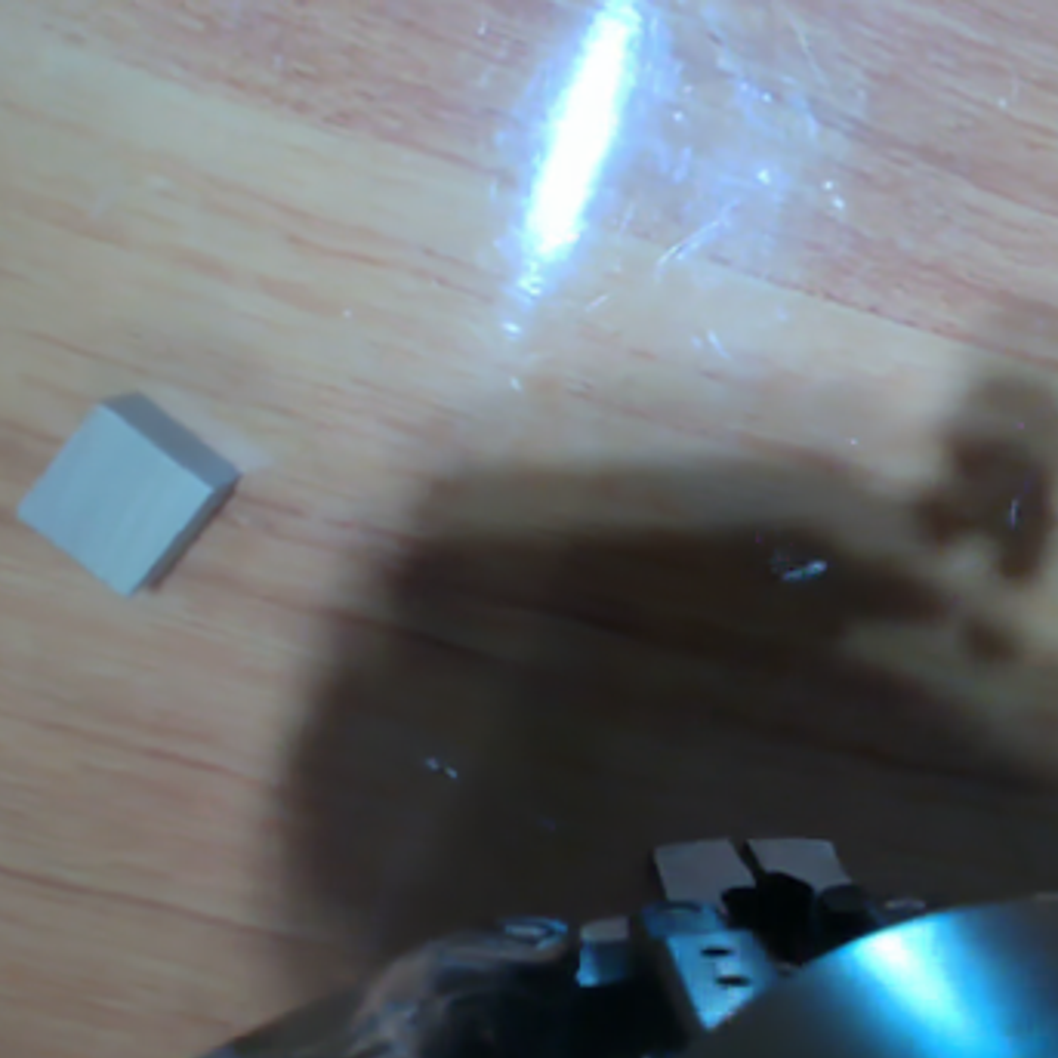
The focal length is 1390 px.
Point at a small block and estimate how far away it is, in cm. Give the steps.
Location: (128, 495)
Opposite edges: (78, 557), (181, 426)
Apparent span = √((181 − 78)² + (557 − 426)²) = 167 px
Physical span ≈ 3.5 cm
Depth = focal length × physical span ÷ apparent span = 1390 × 3.5 ÷ 167 = 29.1 cm
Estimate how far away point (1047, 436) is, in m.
0.30
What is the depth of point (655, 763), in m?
0.32
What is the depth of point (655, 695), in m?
0.32
